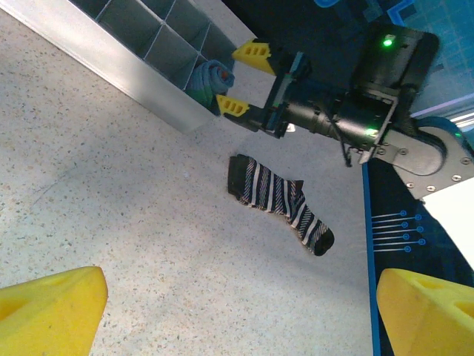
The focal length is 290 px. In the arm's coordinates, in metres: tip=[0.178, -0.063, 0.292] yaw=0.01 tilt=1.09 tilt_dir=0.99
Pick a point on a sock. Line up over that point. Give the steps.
Sock: at (254, 185)
Going straight down, the gripper lands at: (33, 282)
Gap right in the picture: about 0.314 m
Gap up in the picture: about 0.176 m
Picture right, in the arm's axes = (cos(yaw), sin(yaw)) = (cos(0.01), sin(0.01)) = (1.000, 0.010)
Picture up, in the arm's axes = (-sin(yaw), cos(yaw)) = (-0.010, 1.000)
Move = gap right * picture right + gap up * picture up = 0.314 * (1.000, 0.010) + 0.176 * (-0.010, 1.000) = (0.312, 0.179) m
Target = tip + move = (0.178, -0.063) + (0.312, 0.179) = (0.490, 0.116) m
Length of the move = sqrt(0.312^2 + 0.179^2) = 0.360 m
Lined up before the move (within 0.02 m)? 0.360 >= 0.02, so no
